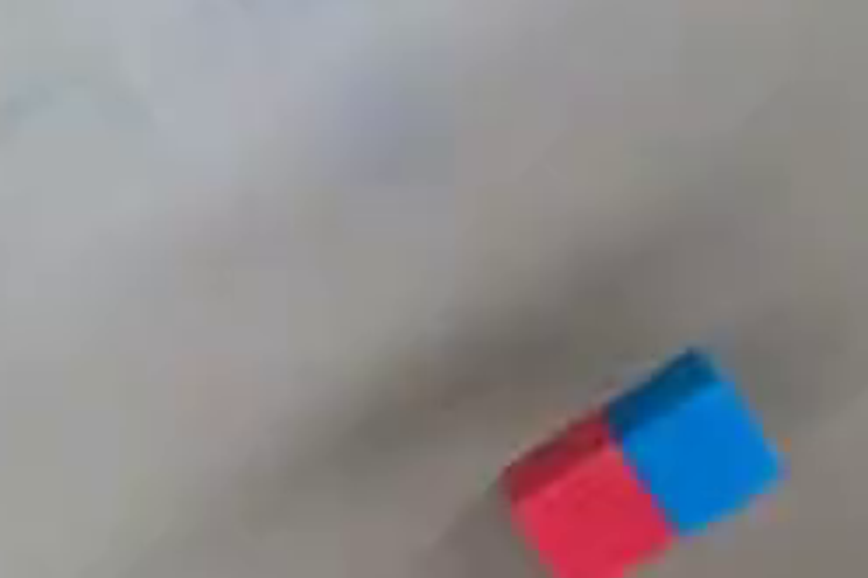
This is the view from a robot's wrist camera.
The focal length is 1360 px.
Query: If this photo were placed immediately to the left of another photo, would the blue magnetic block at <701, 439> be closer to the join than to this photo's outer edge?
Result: Yes
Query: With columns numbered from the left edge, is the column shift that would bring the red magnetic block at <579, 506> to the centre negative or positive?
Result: Negative
